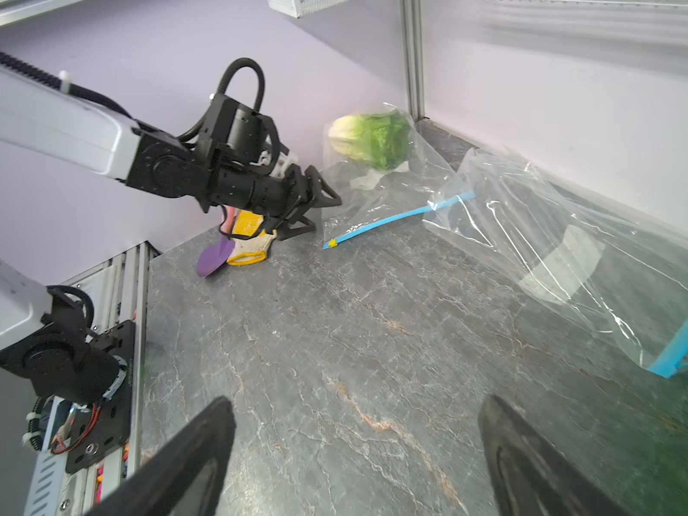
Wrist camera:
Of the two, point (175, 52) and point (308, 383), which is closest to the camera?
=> point (308, 383)
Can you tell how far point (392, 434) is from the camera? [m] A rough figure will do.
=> 0.31 metres
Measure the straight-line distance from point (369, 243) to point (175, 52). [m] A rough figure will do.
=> 0.45 metres
